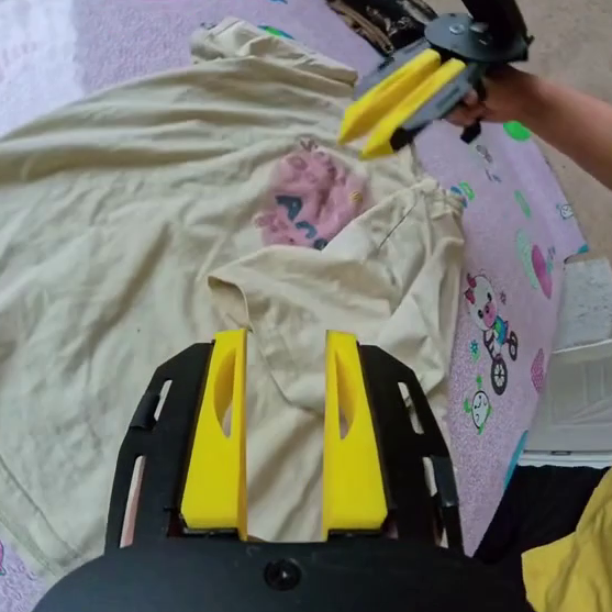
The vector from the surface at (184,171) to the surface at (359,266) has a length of 17.4 centimeters.
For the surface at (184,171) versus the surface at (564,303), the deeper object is the surface at (564,303).
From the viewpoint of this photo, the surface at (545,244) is 69.9 centimeters away.
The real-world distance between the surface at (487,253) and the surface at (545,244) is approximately 43.0 centimeters.
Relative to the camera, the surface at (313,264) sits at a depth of 25.8 centimeters.
